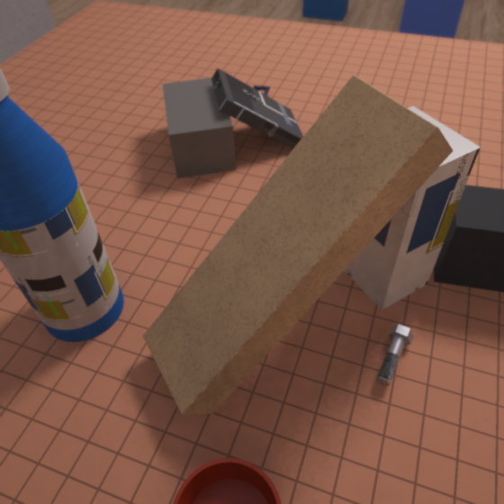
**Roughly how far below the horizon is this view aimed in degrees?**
48 degrees

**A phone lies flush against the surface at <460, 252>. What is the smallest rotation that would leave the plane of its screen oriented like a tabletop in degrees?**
90 degrees

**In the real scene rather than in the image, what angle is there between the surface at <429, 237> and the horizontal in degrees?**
90 degrees

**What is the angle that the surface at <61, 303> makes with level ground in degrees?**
90 degrees

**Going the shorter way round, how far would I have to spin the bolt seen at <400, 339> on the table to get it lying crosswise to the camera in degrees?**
61 degrees

